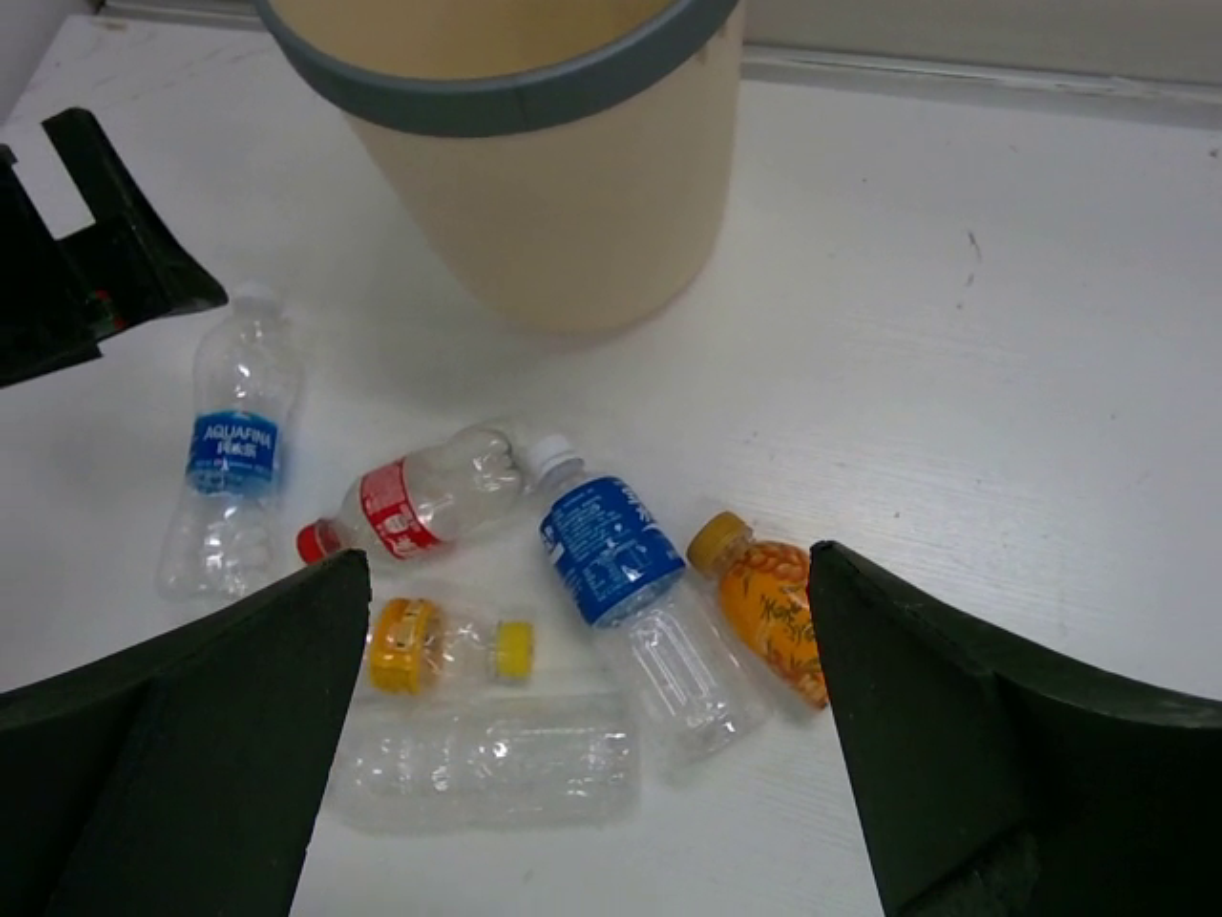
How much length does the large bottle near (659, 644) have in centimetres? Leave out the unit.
21.0
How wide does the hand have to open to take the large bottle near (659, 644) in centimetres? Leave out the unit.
6.3
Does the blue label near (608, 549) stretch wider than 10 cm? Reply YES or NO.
NO.
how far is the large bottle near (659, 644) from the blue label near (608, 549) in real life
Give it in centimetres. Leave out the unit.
7.5
